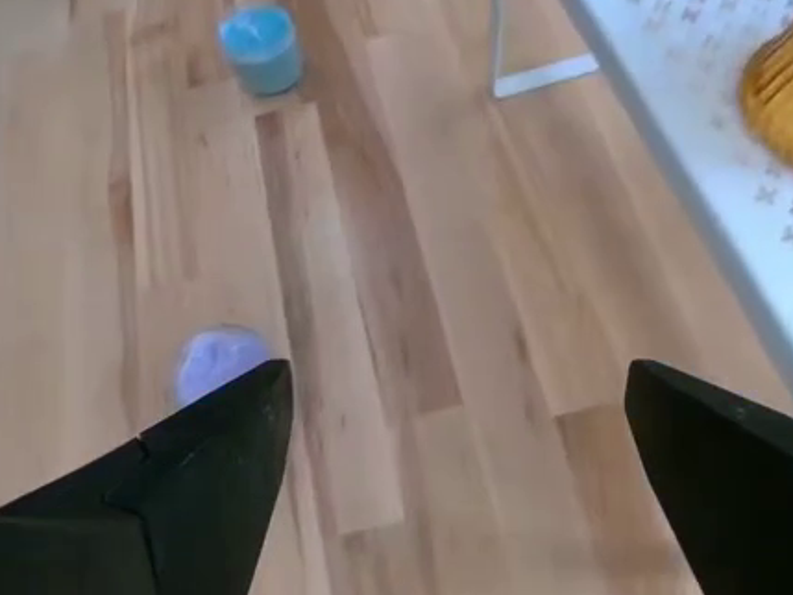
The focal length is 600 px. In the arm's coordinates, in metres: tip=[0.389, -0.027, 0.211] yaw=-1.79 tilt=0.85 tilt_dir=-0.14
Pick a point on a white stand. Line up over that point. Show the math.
White stand: at (511, 84)
Going straight down, the gripper lands at: (479, 517)
Offset right in the image ≈ 0.036 m
Offset up in the image ≈ 0.281 m
Image right, in the arm's axes = (cos(yaw), sin(yaw)) = (cos(-1.79), sin(-1.79)) = (-0.217, -0.976)
Image up, in the arm's axes = (-sin(yaw), cos(yaw)) = (0.976, -0.217)
Move = offset right × image right + offset up × image up = 0.036 × (-0.217, -0.976) + 0.281 × (0.976, -0.217) = (0.266, -0.096) m
Goal = tip + move = (0.389, -0.027) + (0.266, -0.096) = (0.655, -0.123) m
Length of the move = √(0.266² + (-0.096)²) = 0.283 m
Lined up before moving (within 0.02 m)? 0.283 ≥ 0.02, so no
